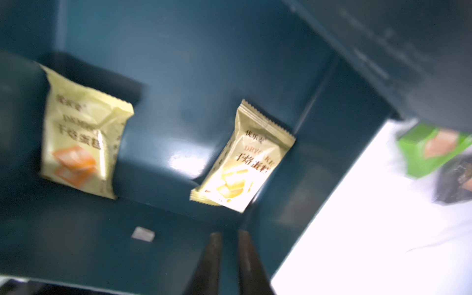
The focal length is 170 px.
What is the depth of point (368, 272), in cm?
22.5
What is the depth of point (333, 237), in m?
0.20
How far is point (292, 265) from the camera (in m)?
0.20
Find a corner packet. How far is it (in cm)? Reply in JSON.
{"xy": [243, 158], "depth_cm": 13.5}
